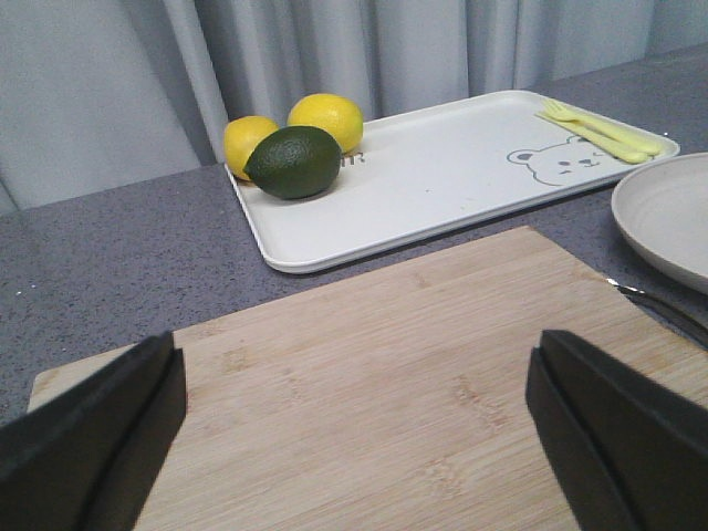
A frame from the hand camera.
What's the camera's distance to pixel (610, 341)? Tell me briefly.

Measured from the camera, pixel (610, 341) is 28.0 centimeters away.

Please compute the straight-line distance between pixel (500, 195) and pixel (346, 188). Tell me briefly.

The distance from pixel (500, 195) to pixel (346, 188) is 14.1 centimeters.

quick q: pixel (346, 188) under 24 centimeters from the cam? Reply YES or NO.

NO

